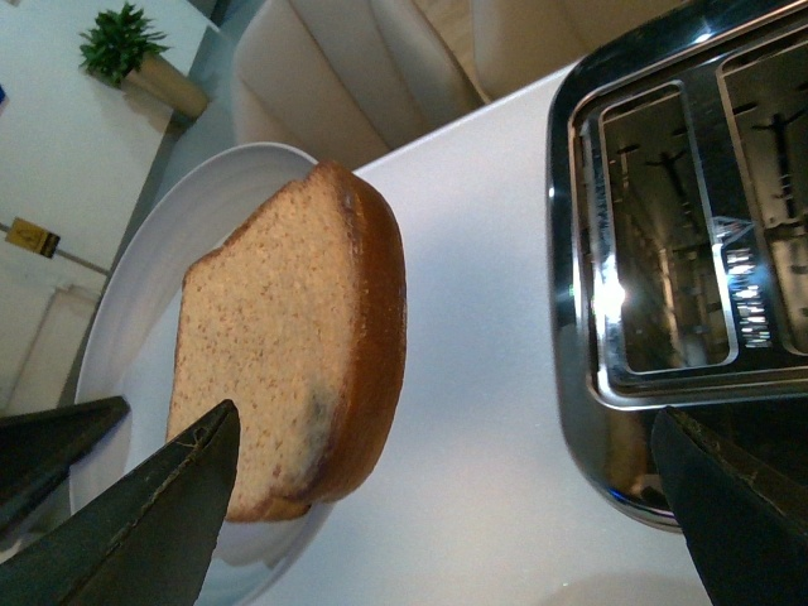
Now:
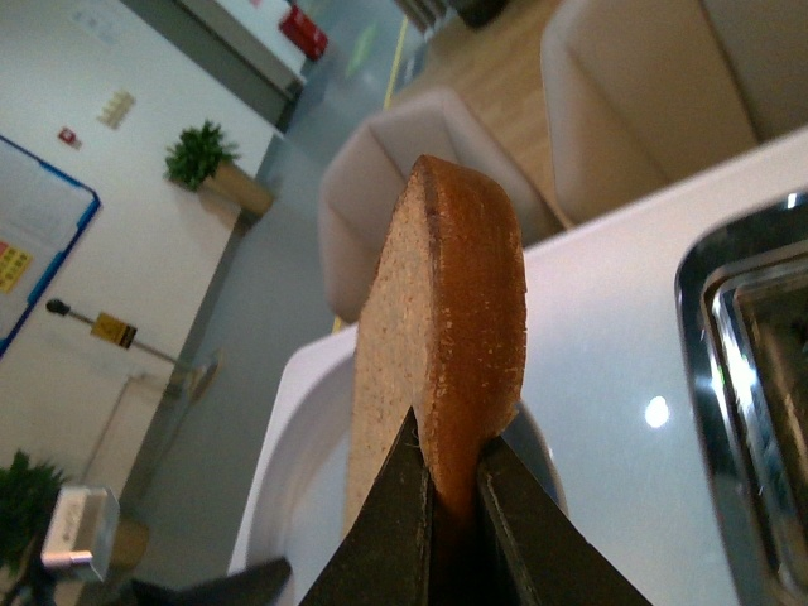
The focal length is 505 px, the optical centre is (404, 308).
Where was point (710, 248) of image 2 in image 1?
[587, 68]
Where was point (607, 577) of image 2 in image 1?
on the gripper
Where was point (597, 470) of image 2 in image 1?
[490, 338]
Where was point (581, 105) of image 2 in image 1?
out of view
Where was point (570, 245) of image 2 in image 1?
[486, 121]
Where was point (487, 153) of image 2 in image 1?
[408, 20]
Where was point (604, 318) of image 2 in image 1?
[511, 193]
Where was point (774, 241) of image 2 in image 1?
[646, 56]
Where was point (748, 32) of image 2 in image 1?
out of view
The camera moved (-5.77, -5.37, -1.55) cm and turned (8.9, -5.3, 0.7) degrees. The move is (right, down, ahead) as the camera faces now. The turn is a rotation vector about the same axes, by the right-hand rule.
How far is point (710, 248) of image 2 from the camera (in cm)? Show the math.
Match in image 1: (587, 68)
Lens distortion: small
With the camera's turn undone = (587, 68) rotated by (-8.9, 5.3, -0.7) degrees = (627, 149)
Parallax in y = 149 - 248 = -99 px
Pixels from centre = 149 - 308 = -159 px
Depth = (focal length * move down - pixels from centre * move ahead) / parallax = (505 * (-5.37) - (-159) * (-1.55)) / (-99) = (-2711.85 - 246.45) / (-99) = -2958.3 / (-99) = 29.9 cm
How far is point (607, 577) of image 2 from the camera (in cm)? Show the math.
Match in image 1: it moves with the camera, so can't triangulate
Depth: about 6.0 cm
